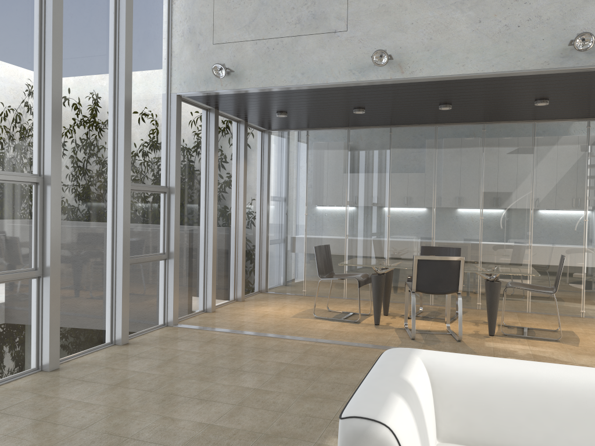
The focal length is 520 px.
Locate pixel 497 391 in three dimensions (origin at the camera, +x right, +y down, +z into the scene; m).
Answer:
(0.86, 0.72, 2.20)

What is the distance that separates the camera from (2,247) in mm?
3934

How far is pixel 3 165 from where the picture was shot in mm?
3927

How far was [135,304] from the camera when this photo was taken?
18.0 ft

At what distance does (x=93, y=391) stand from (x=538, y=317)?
5.68 m

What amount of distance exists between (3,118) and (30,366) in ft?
6.52

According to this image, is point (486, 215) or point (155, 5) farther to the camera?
point (486, 215)

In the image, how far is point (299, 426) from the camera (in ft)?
10.7

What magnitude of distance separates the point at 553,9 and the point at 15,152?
15.5 ft

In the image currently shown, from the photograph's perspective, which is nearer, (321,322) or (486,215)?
(321,322)

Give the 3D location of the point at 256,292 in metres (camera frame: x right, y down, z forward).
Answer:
(-0.68, 1.15, 8.50)

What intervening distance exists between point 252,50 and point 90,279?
291 cm

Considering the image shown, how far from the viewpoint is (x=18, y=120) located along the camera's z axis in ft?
13.3

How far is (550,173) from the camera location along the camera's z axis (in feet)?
23.4

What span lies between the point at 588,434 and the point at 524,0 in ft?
13.1

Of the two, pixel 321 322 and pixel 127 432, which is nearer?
pixel 127 432

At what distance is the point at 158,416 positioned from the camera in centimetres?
339

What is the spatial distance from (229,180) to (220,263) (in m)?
1.22

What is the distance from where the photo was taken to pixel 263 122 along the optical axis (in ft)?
25.5

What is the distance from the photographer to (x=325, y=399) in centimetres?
376

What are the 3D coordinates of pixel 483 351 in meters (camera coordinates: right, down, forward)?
(1.86, 1.29, 5.17)

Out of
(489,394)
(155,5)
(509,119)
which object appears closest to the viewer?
(489,394)

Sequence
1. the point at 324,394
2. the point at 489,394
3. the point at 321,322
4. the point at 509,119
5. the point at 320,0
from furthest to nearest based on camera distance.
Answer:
1. the point at 509,119
2. the point at 321,322
3. the point at 320,0
4. the point at 324,394
5. the point at 489,394
